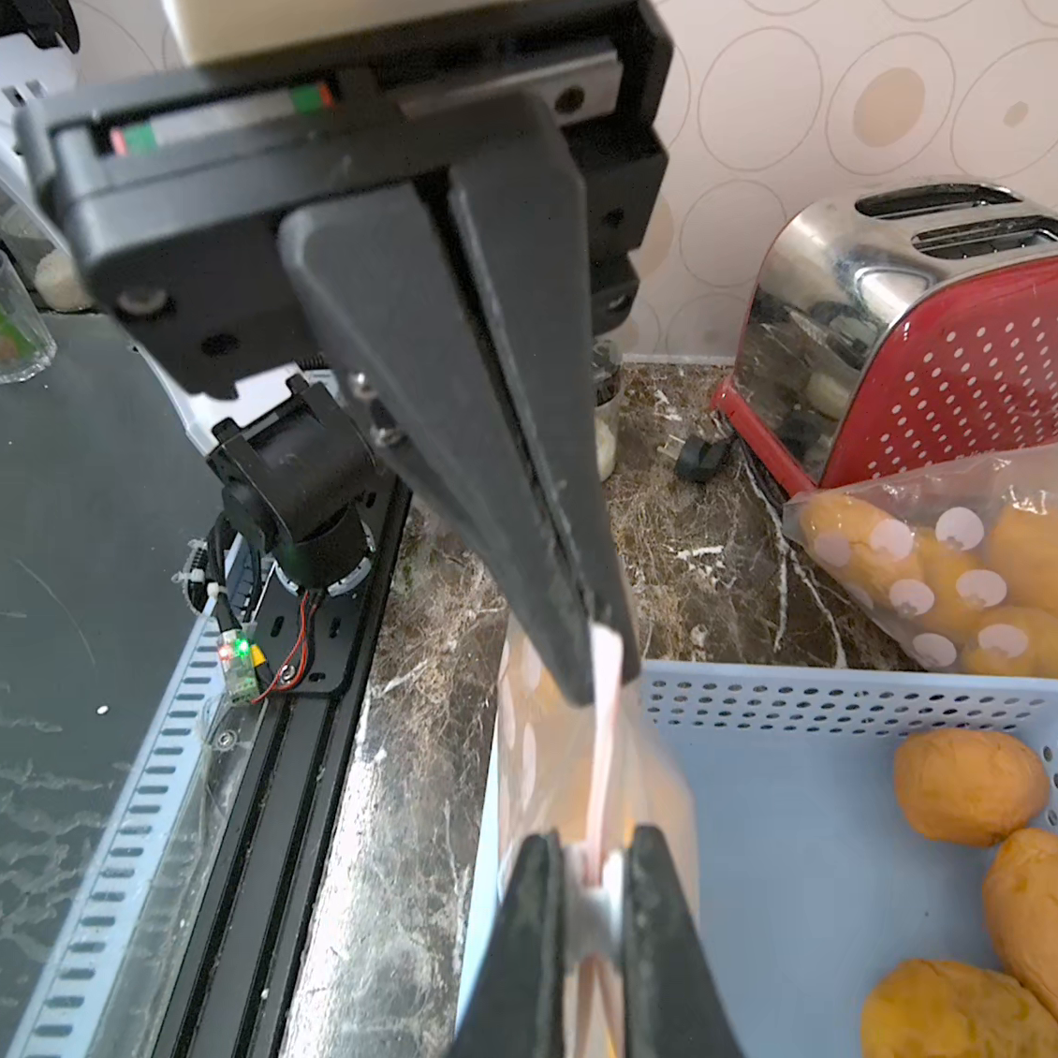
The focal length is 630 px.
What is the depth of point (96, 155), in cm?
8.4
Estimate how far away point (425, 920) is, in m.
0.348
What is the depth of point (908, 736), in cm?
39.8
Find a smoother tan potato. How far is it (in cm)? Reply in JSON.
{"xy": [972, 786], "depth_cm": 34.7}
